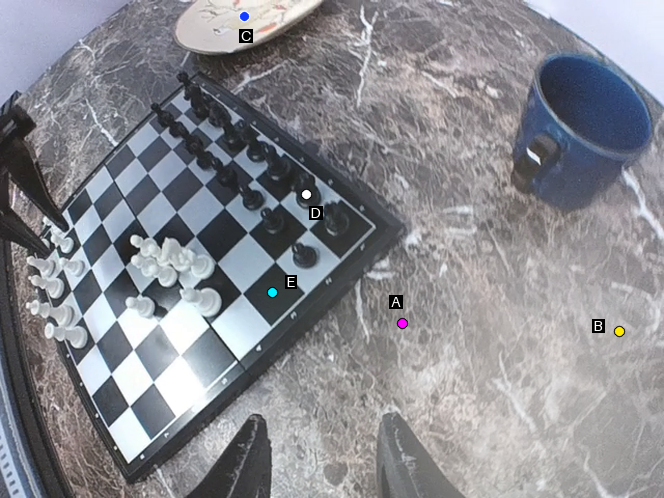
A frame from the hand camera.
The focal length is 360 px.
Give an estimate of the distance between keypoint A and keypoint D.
108 millimetres
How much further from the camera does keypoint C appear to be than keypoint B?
182 millimetres
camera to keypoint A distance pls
228 millimetres
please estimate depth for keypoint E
235 millimetres
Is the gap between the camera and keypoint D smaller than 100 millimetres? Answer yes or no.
no
